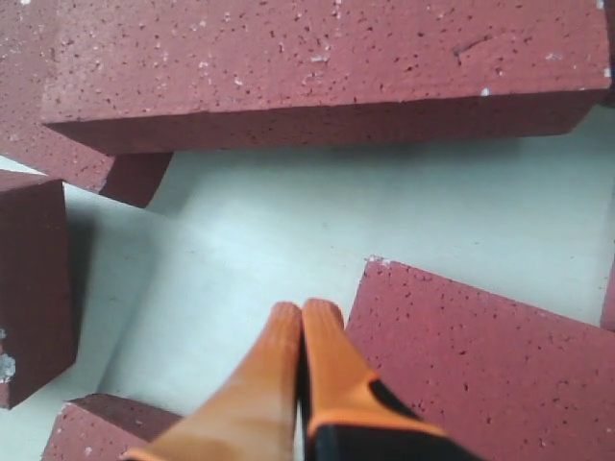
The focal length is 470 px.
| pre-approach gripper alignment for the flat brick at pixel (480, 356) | Right by 7.6 cm; down by 5.8 cm |
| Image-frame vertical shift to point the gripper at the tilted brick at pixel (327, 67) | Up |
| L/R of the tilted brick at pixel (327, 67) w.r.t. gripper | Right |
